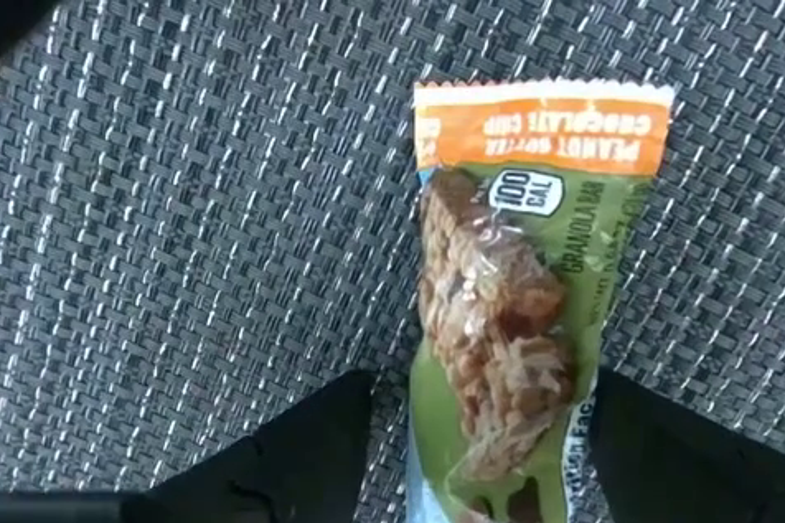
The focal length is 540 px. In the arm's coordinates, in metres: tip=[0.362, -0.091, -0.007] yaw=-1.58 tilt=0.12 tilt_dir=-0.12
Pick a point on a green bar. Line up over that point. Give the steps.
Green bar: pixel (520, 330)
Going straight down, the gripper lands at: (481, 395)
Offset right in the image: about 0.004 m
Offset up in the image: about 0.020 m
Image right, in the arm's axes = (cos(yaw), sin(yaw)) = (cos(-1.58), sin(-1.58)) = (-0.009, -1.000)
Image up, in the arm's axes = (-sin(yaw), cos(yaw)) = (1.000, -0.009)
Move = offset right * image right + offset up * image up = 0.004 * (-0.009, -1.000) + 0.020 * (1.000, -0.009) = (0.020, -0.004) m
New position = tip + move = (0.362, -0.091) + (0.020, -0.004) = (0.382, -0.095) m
Distance to move = sqrt(0.020^2 + (-0.004)^2) = 0.02040 m
Lined up already (within 0.02 m)? 0.02040 >= 0.02, so no
